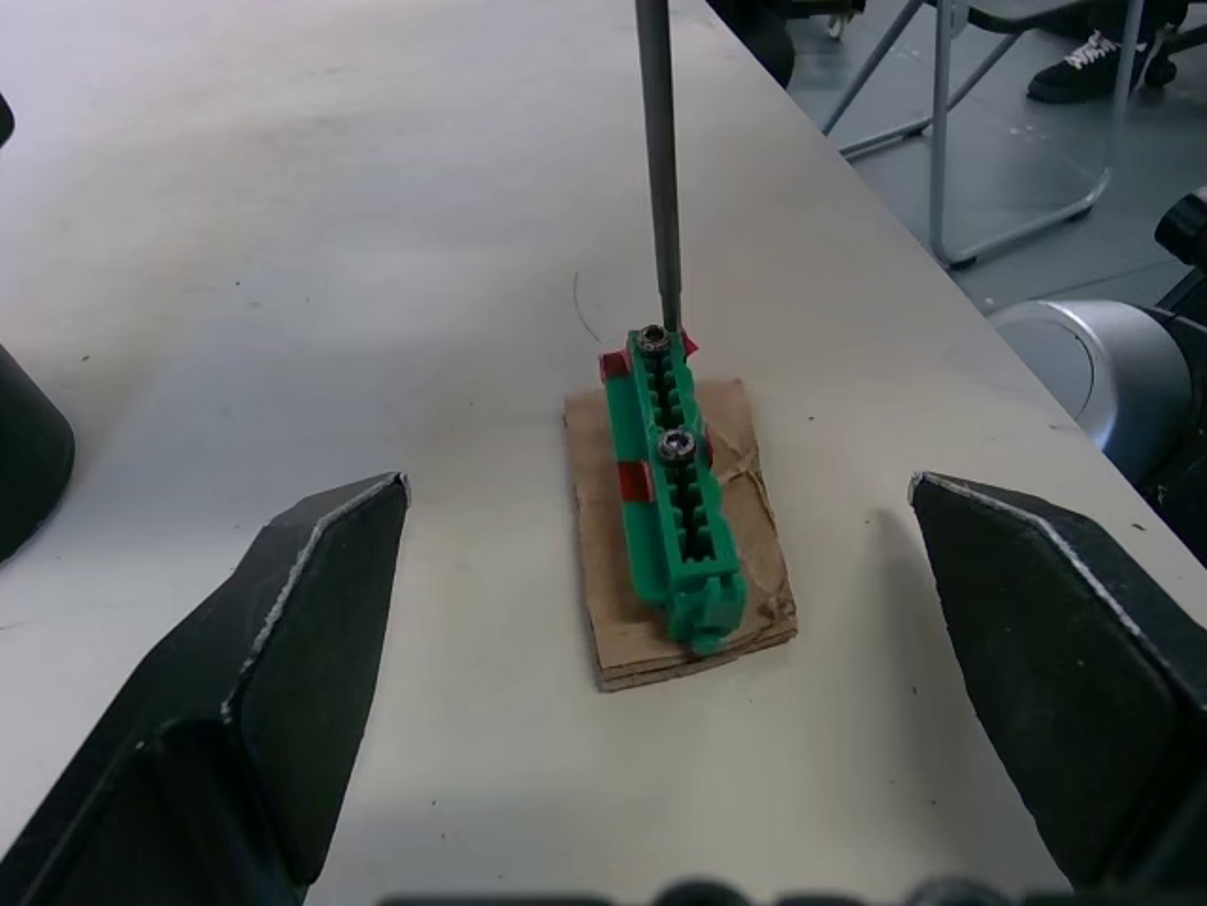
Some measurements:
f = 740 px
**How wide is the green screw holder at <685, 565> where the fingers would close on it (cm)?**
1.4 centimeters

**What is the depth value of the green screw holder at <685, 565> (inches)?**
3.5 inches

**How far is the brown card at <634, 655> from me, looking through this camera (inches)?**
3.7 inches

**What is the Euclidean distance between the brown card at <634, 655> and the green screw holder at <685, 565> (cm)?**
1.5 centimeters

